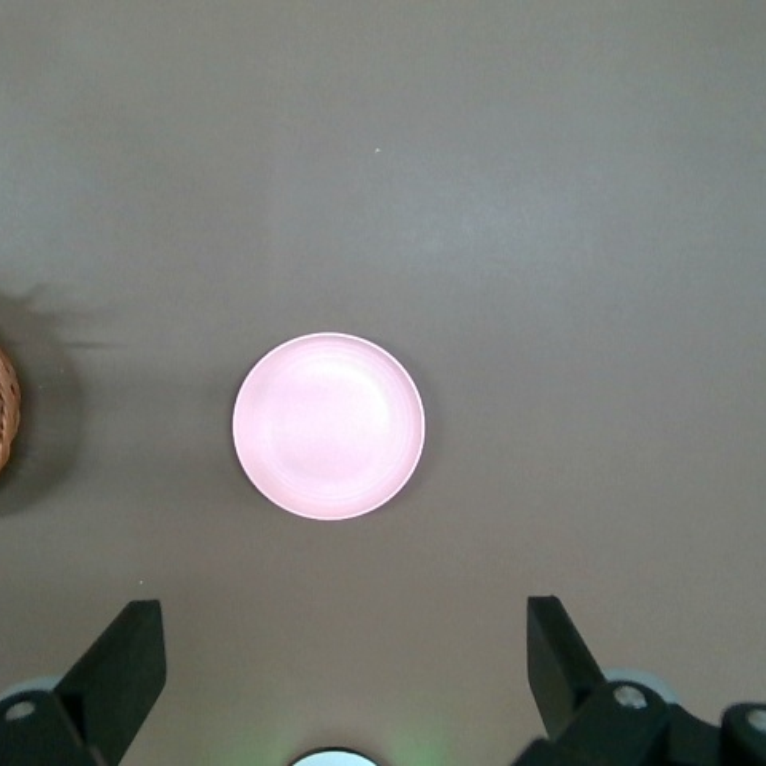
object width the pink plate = 19.6 cm
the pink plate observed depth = 64.7 cm
